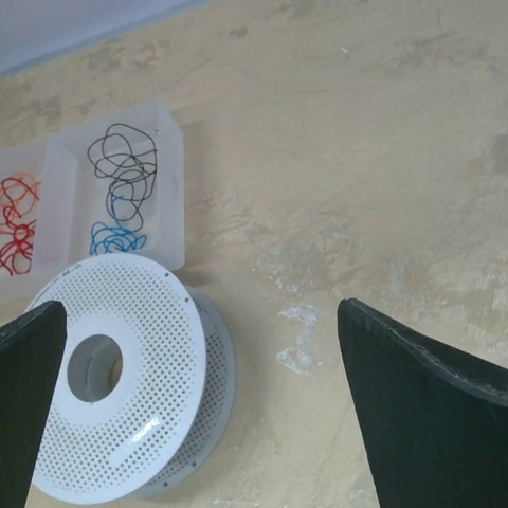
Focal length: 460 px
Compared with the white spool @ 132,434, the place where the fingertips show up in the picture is higher.
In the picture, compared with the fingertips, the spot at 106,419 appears lower.
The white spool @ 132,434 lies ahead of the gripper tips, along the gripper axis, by 3 cm.
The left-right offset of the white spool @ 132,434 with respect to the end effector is 5 cm to the left.
